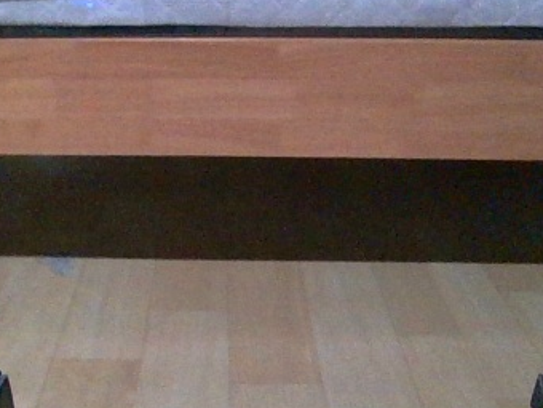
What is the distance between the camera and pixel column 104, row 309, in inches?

Roughly 39.2 in.

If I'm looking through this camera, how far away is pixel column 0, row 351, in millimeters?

892 mm.

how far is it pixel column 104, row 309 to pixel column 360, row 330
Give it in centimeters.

The distance is about 40.5 cm.

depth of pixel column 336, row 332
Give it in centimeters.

I'd say 97.8 cm.

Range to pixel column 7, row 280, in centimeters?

That's 105.3 cm.

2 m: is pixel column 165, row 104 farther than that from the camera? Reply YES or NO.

NO

